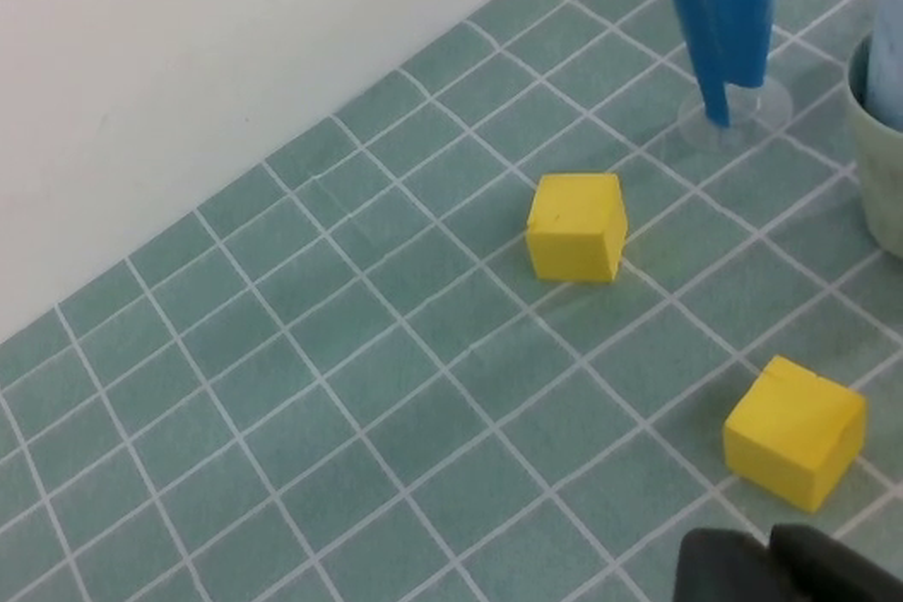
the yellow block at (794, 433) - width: 2in.
